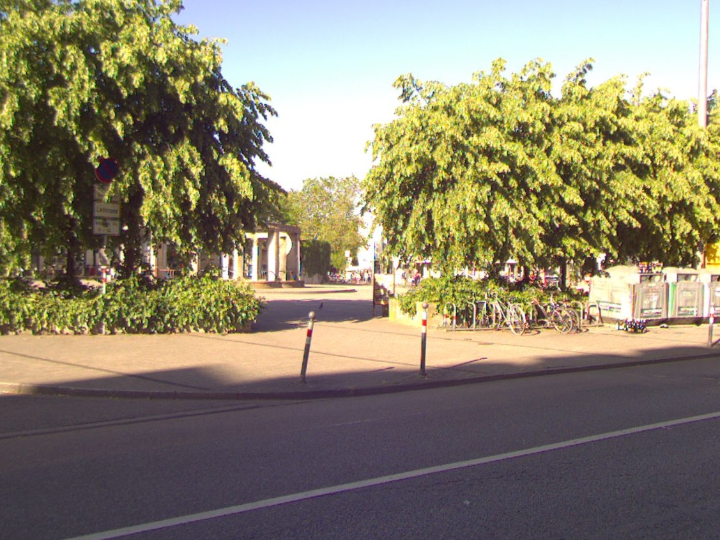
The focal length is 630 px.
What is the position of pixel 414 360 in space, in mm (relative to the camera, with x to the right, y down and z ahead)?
(900, 1455, 10642)

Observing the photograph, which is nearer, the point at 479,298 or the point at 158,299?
the point at 158,299

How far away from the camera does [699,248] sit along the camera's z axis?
69.1ft

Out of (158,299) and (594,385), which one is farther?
(158,299)

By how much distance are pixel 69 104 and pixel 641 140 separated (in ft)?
49.2

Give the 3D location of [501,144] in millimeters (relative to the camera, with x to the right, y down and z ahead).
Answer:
(3419, -2941, 15365)

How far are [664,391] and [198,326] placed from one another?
374 inches

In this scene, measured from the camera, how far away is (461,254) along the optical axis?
1649cm

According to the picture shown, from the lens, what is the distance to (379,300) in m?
19.0

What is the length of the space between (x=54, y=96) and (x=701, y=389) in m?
11.7

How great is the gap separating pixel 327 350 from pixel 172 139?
5678mm

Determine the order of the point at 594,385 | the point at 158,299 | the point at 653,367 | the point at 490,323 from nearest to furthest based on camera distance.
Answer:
the point at 594,385 < the point at 653,367 < the point at 158,299 < the point at 490,323

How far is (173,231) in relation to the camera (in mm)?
13533

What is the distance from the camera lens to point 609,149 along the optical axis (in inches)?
695

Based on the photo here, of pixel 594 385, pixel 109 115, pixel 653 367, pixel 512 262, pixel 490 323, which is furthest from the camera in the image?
pixel 512 262

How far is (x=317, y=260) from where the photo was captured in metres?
73.3

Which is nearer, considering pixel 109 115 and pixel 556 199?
pixel 109 115

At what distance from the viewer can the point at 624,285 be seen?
17.3 metres

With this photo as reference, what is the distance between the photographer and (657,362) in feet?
37.6

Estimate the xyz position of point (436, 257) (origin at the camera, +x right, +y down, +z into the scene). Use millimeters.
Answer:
(2014, -332, 16670)

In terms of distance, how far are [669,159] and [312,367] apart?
45.8 feet

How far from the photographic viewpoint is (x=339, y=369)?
378 inches

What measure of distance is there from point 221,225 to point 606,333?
938 centimetres
